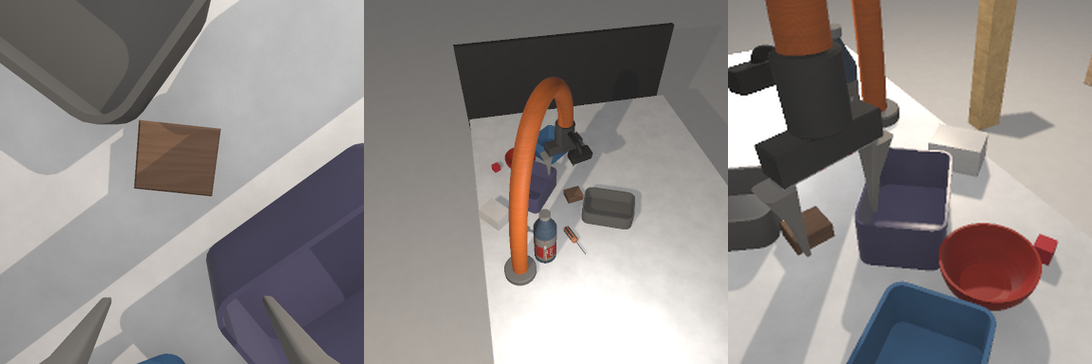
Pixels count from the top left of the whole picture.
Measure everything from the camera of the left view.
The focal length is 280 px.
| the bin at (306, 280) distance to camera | 0.218 metres. |
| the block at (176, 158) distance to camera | 0.176 metres. |
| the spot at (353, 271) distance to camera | 0.216 metres. |
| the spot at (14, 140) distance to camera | 0.198 metres. |
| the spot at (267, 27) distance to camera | 0.184 metres. |
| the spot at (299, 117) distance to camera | 0.196 metres. |
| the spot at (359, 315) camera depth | 0.204 metres. |
